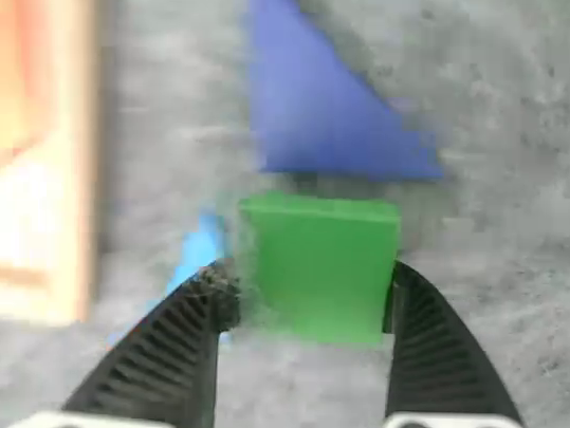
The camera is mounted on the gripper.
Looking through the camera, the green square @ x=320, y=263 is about 113 mm away.
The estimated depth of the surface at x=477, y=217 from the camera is 136 mm.
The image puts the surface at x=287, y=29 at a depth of 116 mm.
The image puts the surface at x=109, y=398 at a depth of 83 mm.
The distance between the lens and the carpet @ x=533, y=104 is 122 mm.
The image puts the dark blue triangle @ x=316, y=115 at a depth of 122 mm.
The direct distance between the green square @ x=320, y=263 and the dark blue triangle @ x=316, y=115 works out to 38 mm.
